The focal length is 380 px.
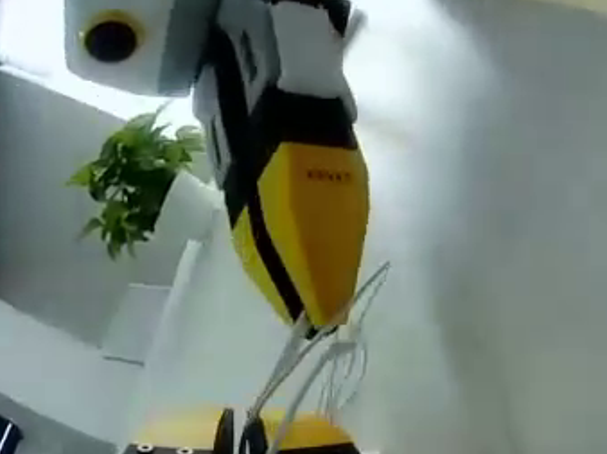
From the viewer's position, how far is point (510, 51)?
0.136 m

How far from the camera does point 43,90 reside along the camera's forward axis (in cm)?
196.5

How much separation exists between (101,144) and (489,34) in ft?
8.407

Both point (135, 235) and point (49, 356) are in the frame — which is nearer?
point (135, 235)

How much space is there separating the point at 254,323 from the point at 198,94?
18.8 centimetres

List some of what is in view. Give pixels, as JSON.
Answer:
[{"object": "earphone cable", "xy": [297, 401]}]

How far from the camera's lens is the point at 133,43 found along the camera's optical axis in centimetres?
12.6

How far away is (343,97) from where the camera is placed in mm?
108

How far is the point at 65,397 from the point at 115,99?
2148mm

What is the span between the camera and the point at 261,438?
95mm

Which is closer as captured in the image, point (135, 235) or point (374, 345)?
point (374, 345)

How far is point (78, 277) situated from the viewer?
9.255 feet

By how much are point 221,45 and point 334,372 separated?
0.151 meters

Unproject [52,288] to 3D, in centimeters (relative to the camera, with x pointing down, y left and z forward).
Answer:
(58.1, 228.5, 288.4)

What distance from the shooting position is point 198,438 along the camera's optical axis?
8.6cm

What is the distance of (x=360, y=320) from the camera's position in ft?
0.545

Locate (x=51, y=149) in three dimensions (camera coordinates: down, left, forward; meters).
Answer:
(-0.567, 1.771, 2.202)

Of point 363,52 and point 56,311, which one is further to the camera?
point 56,311
